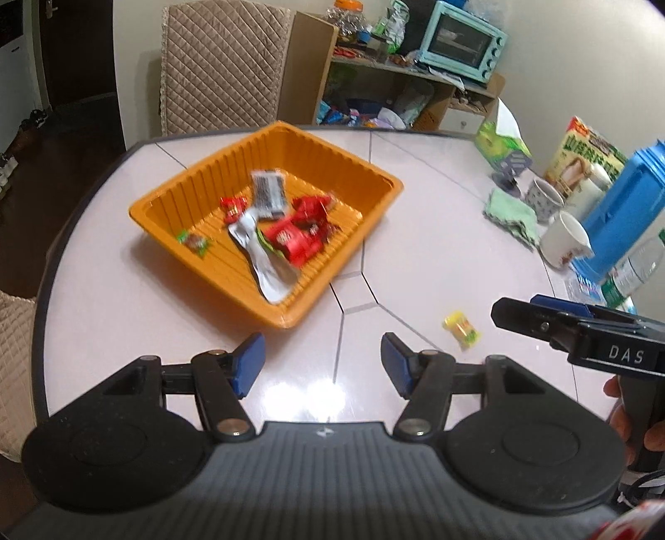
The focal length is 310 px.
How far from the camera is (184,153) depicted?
1.479 feet

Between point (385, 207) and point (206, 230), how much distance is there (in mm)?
217

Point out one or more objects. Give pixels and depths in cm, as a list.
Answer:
- yellow candy (461, 331): 33.6 cm
- orange tray (376, 175): 40.2 cm

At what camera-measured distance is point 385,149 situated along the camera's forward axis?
0.586 metres

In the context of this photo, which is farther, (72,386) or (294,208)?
(294,208)

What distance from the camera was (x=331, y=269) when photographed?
0.916 ft

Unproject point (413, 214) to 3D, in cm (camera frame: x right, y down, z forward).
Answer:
(14.0, -7.7, 47.2)

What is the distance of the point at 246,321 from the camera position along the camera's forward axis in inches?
11.97

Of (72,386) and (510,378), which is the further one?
(72,386)

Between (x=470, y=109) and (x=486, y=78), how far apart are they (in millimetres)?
198

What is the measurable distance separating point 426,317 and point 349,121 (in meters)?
0.966

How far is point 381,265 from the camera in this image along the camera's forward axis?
39.0 centimetres

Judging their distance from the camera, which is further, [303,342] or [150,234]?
[303,342]

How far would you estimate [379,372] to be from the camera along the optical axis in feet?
0.980

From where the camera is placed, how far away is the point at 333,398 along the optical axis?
0.273 m

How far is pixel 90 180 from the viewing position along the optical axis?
133.2cm

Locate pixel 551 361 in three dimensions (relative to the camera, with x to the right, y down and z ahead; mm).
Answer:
(332, 145, 348)

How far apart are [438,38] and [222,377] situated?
1361 mm
